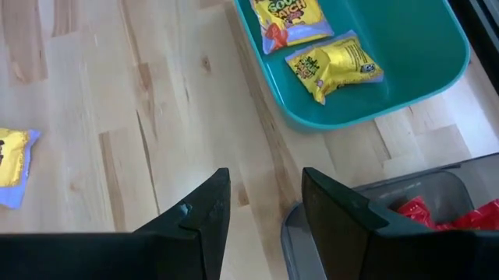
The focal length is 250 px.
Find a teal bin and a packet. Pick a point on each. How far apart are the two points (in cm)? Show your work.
Teal bin: at (409, 31), depth ≈ 22.1 cm
Packet: at (330, 65), depth ≈ 23.3 cm
Difference in the image plane ≈ 7.2 cm
Depth difference = 23.3 - 22.1 = 1.2 cm
Distance = √(difference in the image plane² + depth difference²) = √(7.2² + 1.2²) = 7.3 cm
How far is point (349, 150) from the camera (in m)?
0.249
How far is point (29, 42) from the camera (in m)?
0.284
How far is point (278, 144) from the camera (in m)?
0.252
